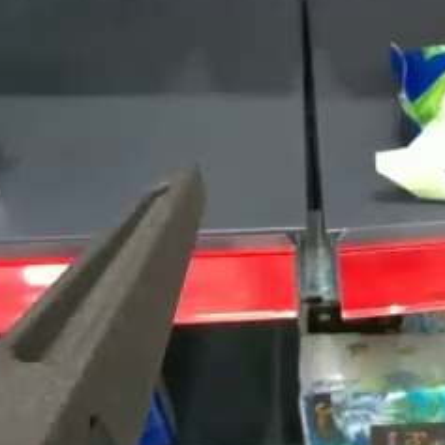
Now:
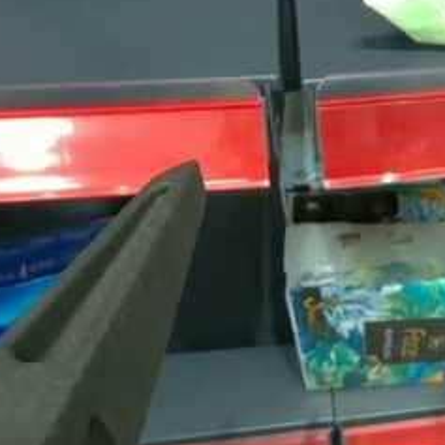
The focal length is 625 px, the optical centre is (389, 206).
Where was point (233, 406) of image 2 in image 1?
out of view
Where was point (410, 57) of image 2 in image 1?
[414, 209]
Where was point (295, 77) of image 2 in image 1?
[320, 227]
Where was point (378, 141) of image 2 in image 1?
[388, 280]
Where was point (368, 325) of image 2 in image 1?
[374, 429]
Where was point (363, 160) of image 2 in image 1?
[374, 295]
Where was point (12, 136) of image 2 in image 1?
hidden
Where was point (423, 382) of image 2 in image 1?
out of view
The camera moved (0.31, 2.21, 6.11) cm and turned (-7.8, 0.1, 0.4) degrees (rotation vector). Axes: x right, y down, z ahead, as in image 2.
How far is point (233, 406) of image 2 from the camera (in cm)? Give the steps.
In image 1: out of view, so can't triangulate
Estimated depth: about 59.6 cm
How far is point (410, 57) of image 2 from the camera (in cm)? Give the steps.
In image 1: (414, 209)
Lens distortion: small
Without the rotation = (414, 209) rotated by (7.8, -0.1, -0.4) degrees = (413, 123)
Parallax in y = 123 - 57 = 66 px
Pixels from centre = 123 - 206 = -83 px
Depth = (focal length * move down - pixels from centre * move ahead) / parallax = (625 * 2.21 - (-83) * 6.11) / 66 = (1381.25 - (-507.13)) / 66 = 1888.38 / 66 = 28.6 cm
